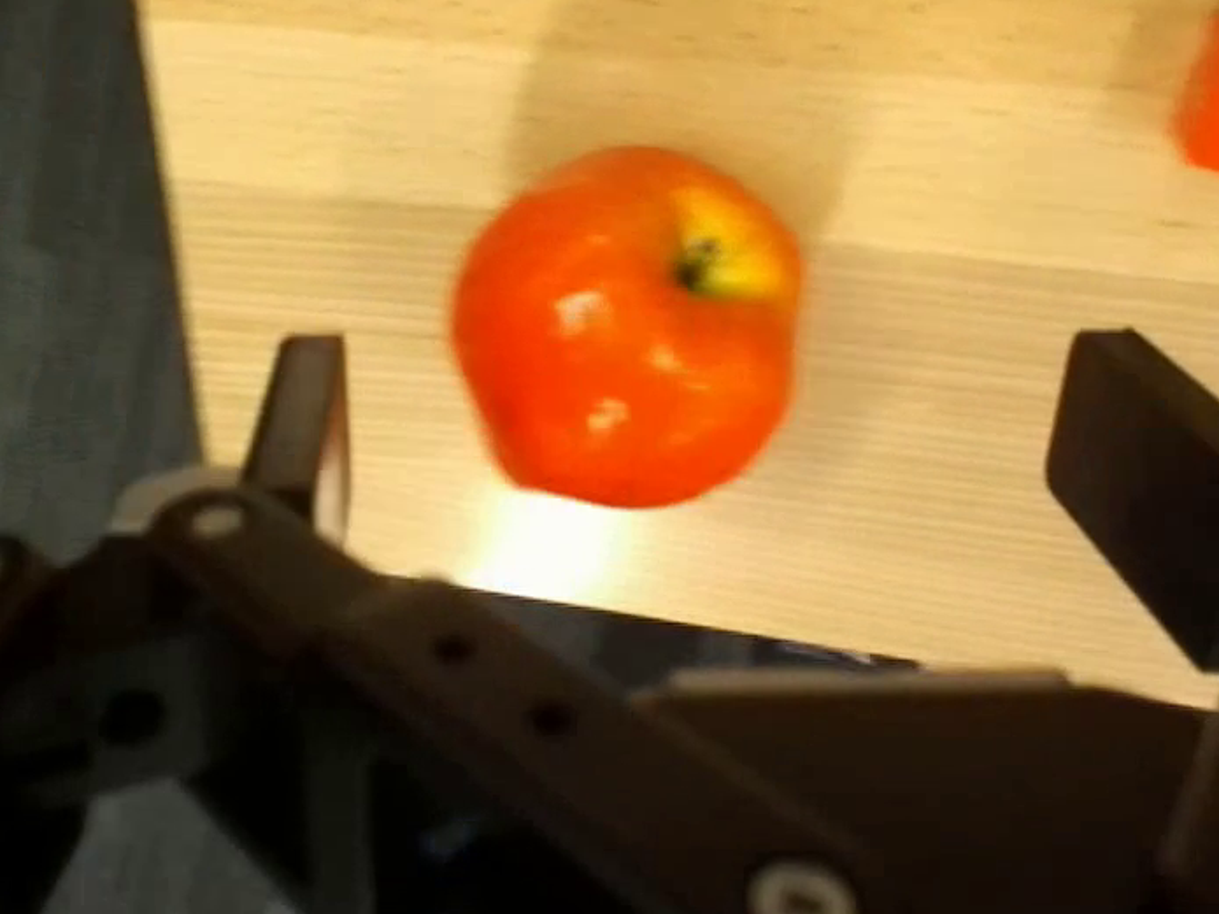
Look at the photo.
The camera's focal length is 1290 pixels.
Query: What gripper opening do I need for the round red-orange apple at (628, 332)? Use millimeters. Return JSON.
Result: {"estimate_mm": 73}
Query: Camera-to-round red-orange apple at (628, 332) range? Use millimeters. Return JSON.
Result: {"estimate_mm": 253}
